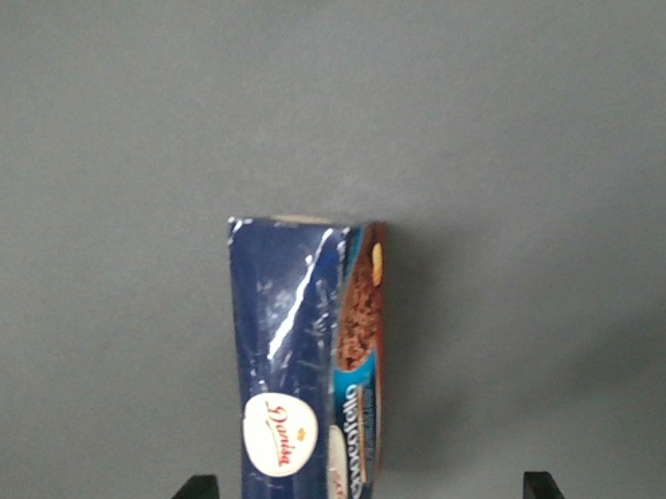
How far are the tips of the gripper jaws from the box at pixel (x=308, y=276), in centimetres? 6.4
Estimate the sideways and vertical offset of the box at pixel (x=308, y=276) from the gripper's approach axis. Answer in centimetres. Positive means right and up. -1.8, 6.2
